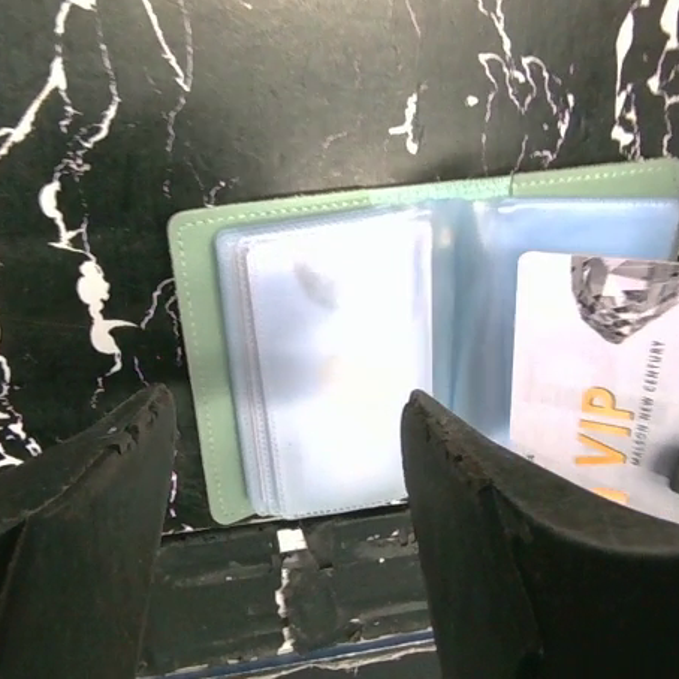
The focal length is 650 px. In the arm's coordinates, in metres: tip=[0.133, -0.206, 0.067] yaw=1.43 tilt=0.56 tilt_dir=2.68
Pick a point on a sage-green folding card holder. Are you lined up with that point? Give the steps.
Sage-green folding card holder: at (648, 178)
Where the gripper would land: (259, 341)
Error right in the image ≈ 0.125 m
Error up in the image ≈ 0.043 m
Image right, in the arm's axes = (cos(yaw), sin(yaw)) = (cos(1.43), sin(1.43)) = (0.140, 0.990)
Image up, in the arm's axes = (-sin(yaw), cos(yaw)) = (-0.990, 0.140)
Move = error right * image right + error up * image up = 0.125 * (0.140, 0.990) + 0.043 * (-0.990, 0.140) = (-0.025, 0.130) m
New position = tip + move = (0.133, -0.206) + (-0.025, 0.130) = (0.108, -0.076) m
Length of the move = sqrt((-0.025)^2 + 0.130^2) = 0.132 m
Lined up (within 0.02 m)? 0.132 >= 0.02, so no
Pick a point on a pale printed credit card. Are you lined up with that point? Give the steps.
Pale printed credit card: at (643, 334)
Where the gripper would land: (259, 341)
Error right in the image ≈ 0.083 m
Error up in the image ≈ 0.016 m
Image right, in the arm's axes = (cos(yaw), sin(yaw)) = (cos(1.43), sin(1.43)) = (0.140, 0.990)
Image up, in the arm's axes = (-sin(yaw), cos(yaw)) = (-0.990, 0.140)
Move = error right * image right + error up * image up = 0.083 * (0.140, 0.990) + 0.016 * (-0.990, 0.140) = (-0.004, 0.084) m
New position = tip + move = (0.133, -0.206) + (-0.004, 0.084) = (0.129, -0.122) m
Length of the move = sqrt((-0.004)^2 + 0.084^2) = 0.084 m
Lined up (within 0.02 m)? 0.084 >= 0.02, so no
